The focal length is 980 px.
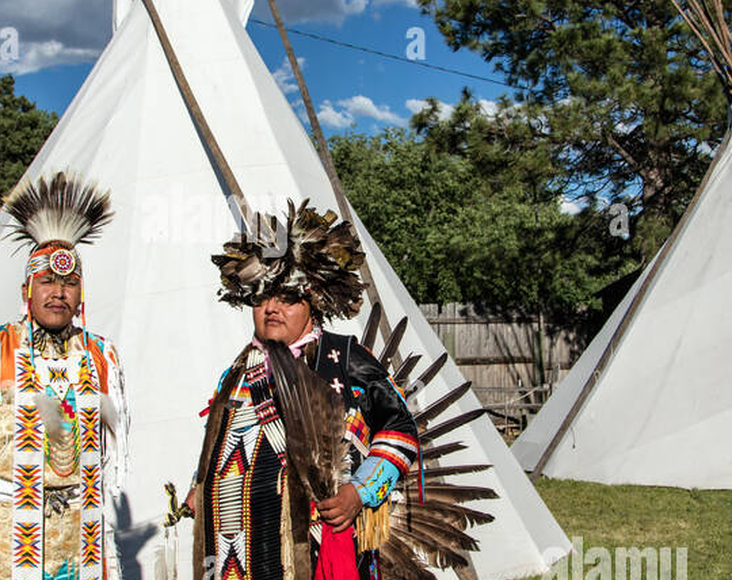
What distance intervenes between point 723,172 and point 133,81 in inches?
265

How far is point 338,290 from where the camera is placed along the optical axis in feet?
10.9

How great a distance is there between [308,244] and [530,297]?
1449cm

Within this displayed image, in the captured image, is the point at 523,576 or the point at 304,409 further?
the point at 523,576

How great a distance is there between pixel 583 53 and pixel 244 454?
15.3m

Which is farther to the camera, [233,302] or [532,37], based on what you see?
[532,37]

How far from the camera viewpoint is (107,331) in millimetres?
5235

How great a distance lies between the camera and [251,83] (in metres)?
6.08

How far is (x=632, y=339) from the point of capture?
32.9ft

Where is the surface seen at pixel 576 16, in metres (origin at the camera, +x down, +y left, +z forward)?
(-4.81, -3.61, 18.02)

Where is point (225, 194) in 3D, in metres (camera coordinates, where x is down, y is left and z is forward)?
(-0.55, 0.82, 5.63)

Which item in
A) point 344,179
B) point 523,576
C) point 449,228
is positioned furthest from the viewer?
point 344,179

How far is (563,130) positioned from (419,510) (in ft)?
46.1

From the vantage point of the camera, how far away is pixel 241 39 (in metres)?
6.33

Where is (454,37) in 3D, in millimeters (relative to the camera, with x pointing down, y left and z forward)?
(-4750, -1588, 18890)

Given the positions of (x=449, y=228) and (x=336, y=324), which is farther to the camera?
(x=449, y=228)

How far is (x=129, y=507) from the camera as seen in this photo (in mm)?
5076

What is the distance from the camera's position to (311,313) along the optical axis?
128 inches

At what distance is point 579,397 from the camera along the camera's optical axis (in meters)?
9.99

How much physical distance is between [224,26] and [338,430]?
3896mm

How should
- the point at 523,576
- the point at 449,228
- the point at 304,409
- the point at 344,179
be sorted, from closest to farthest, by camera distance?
the point at 304,409
the point at 523,576
the point at 449,228
the point at 344,179

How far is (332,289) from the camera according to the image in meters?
3.31

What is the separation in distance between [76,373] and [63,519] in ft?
1.56
